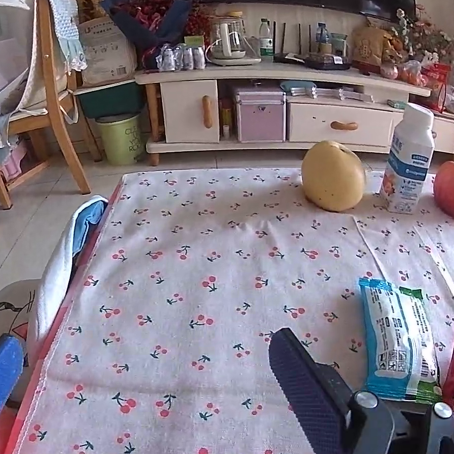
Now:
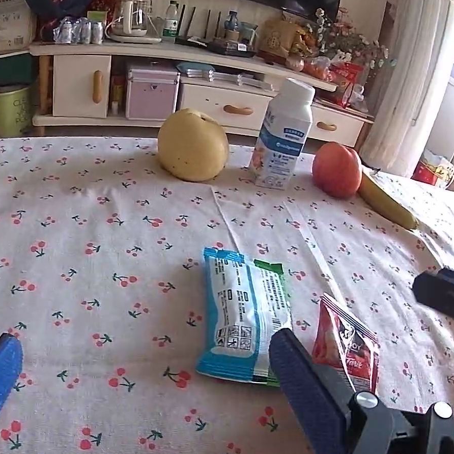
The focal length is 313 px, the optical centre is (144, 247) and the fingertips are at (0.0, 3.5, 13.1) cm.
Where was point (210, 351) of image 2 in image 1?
[374, 374]
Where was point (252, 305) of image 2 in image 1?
[405, 331]
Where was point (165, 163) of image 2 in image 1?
[311, 194]
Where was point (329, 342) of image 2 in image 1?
out of view
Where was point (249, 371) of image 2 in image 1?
[403, 391]
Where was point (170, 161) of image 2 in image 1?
[317, 193]
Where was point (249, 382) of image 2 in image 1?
[402, 400]
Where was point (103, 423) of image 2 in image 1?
[283, 444]
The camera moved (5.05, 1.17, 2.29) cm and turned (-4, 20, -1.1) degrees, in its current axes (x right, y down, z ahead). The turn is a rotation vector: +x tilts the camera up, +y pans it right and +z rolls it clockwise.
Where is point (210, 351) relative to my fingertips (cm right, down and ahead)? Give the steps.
Same point in image 1: (374, 374)
Lens distortion: too large to triangulate
Depth ≈ 18.4 cm
Right of the camera ≈ 4.1 cm
Down from the camera ≈ 6.5 cm
From the fingertips = (right, down, depth) − fingertips = (4.1, 6.5, 18.4) − (0.0, 3.5, 13.1) = (4.1, 3.0, 5.3) cm
Would the fingertips close on that exact spot? no
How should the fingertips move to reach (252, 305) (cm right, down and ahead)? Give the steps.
Same point in image 1: (405, 331)
Lens distortion: too large to triangulate
Depth ≈ 20.3 cm
Right of the camera ≈ 7.4 cm
Down from the camera ≈ 4.0 cm
From the fingertips = (right, down, depth) − fingertips = (7.4, 4.0, 20.3) − (0.0, 3.5, 13.1) = (7.4, 0.5, 7.2) cm
Would the fingertips close on that exact spot? no
